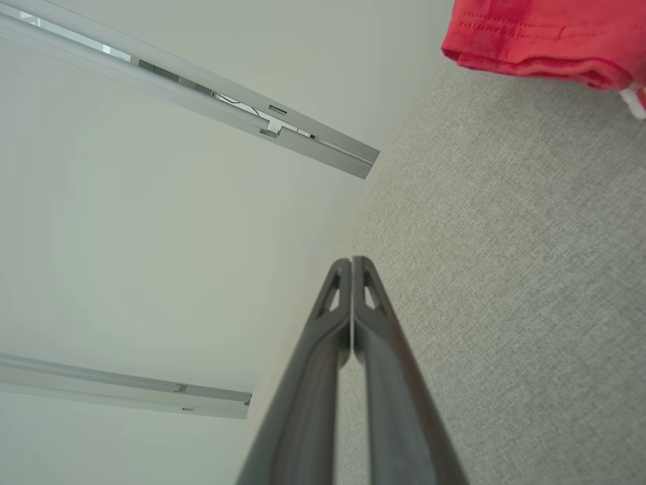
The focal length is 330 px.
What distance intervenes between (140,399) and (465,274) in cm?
123.8

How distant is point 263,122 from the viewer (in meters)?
0.676

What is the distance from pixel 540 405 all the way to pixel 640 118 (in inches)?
5.17

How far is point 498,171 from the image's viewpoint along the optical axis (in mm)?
198

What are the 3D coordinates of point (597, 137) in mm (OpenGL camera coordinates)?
(129, 50, -146)

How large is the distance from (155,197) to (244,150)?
9.42 inches

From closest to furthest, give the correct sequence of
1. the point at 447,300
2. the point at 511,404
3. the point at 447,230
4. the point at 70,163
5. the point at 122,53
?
the point at 511,404, the point at 447,300, the point at 447,230, the point at 122,53, the point at 70,163

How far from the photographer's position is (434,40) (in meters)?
0.593

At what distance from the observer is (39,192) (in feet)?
2.457

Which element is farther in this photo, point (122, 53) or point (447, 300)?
point (122, 53)

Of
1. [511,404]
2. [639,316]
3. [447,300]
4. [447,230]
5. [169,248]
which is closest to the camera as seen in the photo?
[639,316]

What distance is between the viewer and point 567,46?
125mm

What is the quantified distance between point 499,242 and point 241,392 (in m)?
1.274

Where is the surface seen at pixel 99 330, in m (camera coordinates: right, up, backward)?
(-0.675, -0.265, -1.020)

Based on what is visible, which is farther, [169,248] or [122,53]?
[169,248]

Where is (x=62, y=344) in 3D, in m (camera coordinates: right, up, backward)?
(-0.816, -0.319, -1.055)

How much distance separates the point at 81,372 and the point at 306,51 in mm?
1216

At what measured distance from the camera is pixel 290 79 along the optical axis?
2.062 feet

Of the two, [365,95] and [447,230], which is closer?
[447,230]

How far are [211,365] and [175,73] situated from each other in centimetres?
90.6

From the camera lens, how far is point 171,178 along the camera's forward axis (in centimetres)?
74.0

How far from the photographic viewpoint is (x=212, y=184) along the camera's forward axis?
75.3 centimetres

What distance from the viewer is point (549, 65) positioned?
0.136 meters
